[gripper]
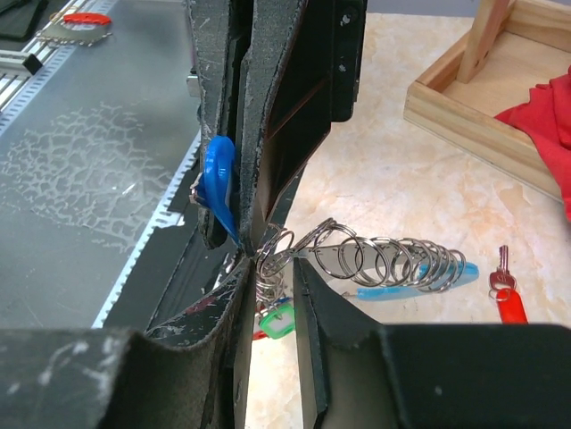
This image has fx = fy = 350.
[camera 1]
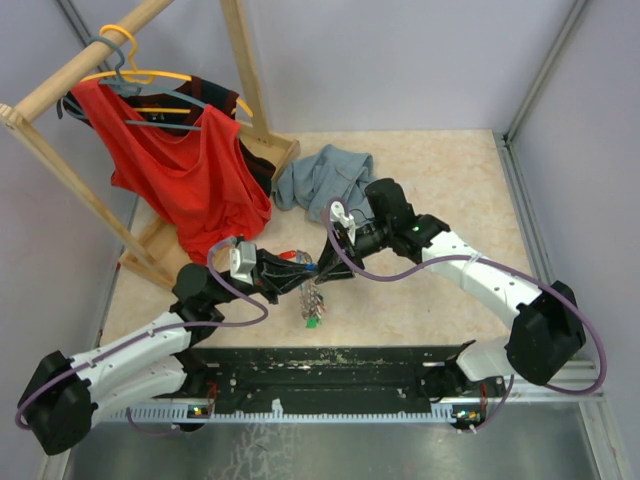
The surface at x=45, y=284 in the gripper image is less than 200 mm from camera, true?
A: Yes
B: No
B

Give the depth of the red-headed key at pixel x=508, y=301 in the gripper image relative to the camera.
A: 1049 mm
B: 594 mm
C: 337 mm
C

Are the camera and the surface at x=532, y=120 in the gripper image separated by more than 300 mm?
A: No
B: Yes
B

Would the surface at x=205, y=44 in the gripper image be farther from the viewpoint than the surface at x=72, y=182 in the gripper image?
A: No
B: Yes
A

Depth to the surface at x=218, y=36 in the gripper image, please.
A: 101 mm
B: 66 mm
A

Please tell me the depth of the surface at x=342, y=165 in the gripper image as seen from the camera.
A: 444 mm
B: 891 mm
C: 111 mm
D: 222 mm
A

